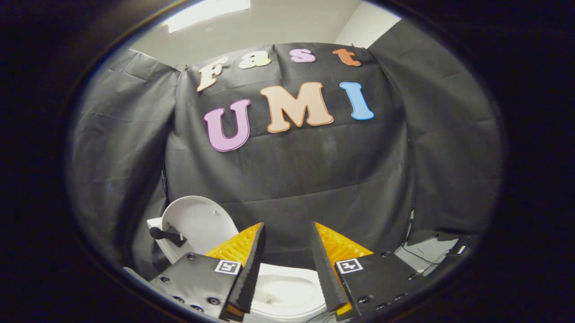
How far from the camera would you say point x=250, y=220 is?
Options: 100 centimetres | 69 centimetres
69 centimetres
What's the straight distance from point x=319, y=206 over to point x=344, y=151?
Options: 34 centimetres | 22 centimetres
34 centimetres
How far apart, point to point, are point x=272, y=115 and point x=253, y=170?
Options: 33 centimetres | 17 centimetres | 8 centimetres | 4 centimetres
33 centimetres
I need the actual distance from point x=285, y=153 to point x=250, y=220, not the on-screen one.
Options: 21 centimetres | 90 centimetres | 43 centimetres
43 centimetres
